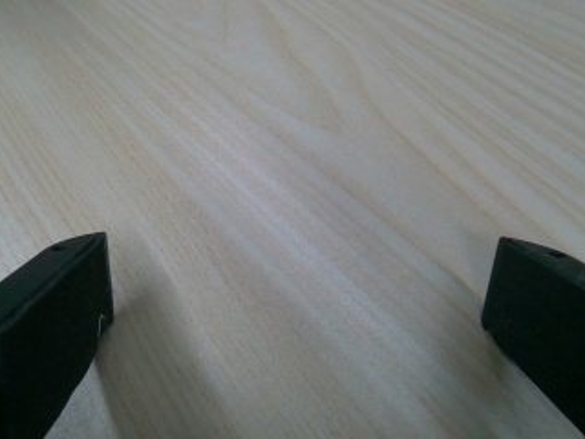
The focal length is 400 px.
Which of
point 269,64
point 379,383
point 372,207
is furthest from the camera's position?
point 269,64

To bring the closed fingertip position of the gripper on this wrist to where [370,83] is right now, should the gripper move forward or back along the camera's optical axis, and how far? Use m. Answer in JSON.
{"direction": "forward", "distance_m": 0.023}

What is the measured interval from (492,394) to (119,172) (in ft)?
0.37

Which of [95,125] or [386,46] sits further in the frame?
[386,46]

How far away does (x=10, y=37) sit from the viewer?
137mm

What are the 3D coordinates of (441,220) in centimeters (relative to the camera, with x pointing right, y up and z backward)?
(4.1, 0.0, -11.4)

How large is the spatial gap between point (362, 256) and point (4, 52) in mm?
143

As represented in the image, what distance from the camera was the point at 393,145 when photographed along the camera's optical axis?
4.91 inches

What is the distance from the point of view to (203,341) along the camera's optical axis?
0.306 feet

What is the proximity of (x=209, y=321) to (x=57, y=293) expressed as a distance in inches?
1.66

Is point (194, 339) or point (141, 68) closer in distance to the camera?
point (194, 339)

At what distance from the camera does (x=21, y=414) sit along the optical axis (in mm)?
52

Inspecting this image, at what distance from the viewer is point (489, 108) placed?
134 mm

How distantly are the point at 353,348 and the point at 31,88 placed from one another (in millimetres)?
130

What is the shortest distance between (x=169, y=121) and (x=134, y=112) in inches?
0.48

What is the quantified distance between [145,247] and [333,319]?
52mm

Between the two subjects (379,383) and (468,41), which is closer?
(379,383)

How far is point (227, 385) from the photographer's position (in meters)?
0.09

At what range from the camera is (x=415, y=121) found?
13.0 cm

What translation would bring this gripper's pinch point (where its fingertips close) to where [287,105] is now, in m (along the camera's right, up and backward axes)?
(0.000, 0.043, -0.016)

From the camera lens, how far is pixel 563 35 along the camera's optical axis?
153 millimetres

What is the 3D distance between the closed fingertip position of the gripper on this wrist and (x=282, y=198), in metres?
0.01

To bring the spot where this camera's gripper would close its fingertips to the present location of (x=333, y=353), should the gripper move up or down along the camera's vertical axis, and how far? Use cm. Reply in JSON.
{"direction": "down", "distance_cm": 2.5}

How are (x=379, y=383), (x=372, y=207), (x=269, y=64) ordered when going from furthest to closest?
(x=269, y=64) → (x=372, y=207) → (x=379, y=383)

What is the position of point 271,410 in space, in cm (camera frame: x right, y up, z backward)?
(-0.5, -4.2, -8.8)

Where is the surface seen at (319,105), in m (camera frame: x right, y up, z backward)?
(0.008, 0.037, -0.130)

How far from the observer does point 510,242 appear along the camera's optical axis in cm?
8.0
